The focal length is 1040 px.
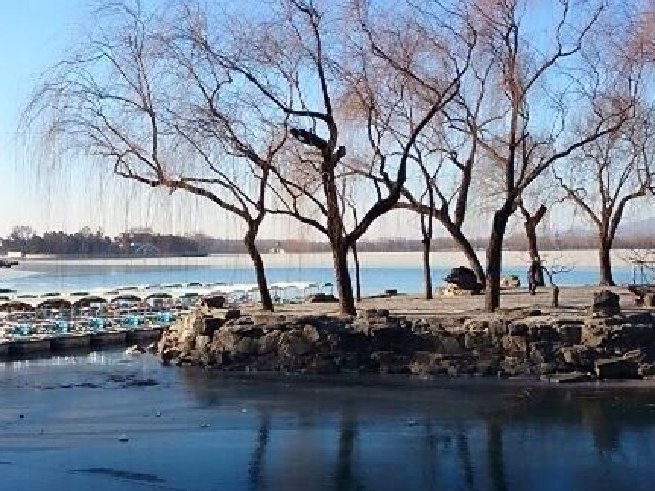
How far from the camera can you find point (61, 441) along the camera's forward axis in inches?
509

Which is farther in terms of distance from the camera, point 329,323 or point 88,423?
point 329,323

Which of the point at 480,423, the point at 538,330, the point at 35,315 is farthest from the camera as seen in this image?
the point at 35,315

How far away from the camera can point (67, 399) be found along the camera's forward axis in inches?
666

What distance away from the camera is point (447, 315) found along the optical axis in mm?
20477

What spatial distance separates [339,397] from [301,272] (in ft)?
200

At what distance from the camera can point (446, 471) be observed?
34.8 feet

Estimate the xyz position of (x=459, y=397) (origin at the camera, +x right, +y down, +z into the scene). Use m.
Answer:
(2.10, 2.41, 16.29)

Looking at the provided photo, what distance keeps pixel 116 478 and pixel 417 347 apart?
9846 mm

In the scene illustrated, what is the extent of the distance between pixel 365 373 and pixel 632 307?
5.88 metres

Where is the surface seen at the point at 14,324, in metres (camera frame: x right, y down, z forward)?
(-7.99, 2.03, 27.03)

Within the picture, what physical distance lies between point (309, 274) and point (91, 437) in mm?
59810

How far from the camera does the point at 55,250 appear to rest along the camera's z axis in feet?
247

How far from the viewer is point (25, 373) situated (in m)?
20.9

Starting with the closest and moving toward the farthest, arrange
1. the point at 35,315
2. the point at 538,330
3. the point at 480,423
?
the point at 480,423 < the point at 538,330 < the point at 35,315

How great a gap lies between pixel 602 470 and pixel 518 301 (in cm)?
1421

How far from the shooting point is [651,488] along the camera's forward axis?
9727 mm

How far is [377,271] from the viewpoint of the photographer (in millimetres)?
68722

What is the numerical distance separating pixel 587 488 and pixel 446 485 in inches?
53.6

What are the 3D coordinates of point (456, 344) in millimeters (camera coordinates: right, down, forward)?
(2428, 1856, 19314)

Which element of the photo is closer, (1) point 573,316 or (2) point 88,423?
(2) point 88,423

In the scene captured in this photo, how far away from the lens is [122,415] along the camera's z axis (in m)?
15.0

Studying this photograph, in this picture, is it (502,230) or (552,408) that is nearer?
(552,408)
